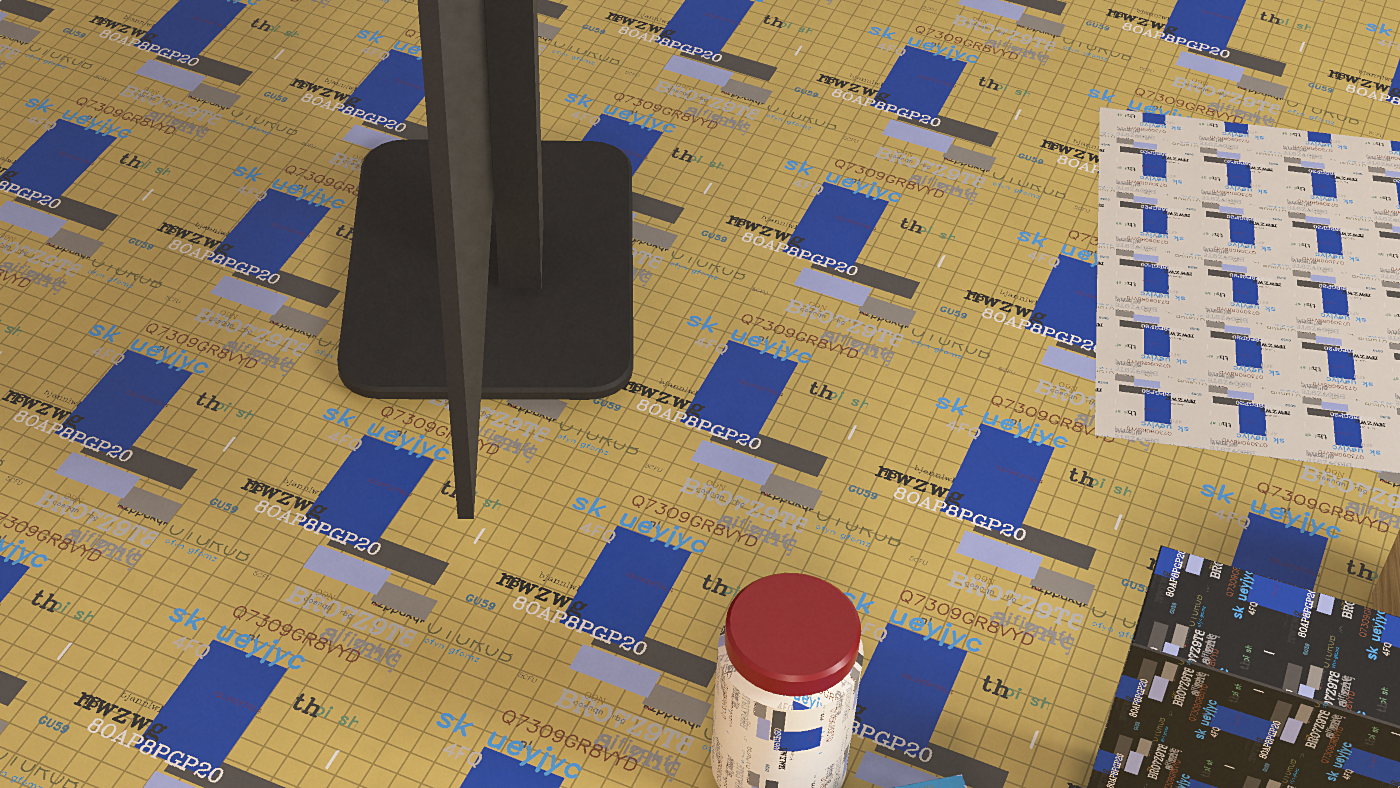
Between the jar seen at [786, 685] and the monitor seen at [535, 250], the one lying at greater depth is the monitor.
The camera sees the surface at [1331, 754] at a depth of 90.2 centimeters.
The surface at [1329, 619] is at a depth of 91.2 centimeters.
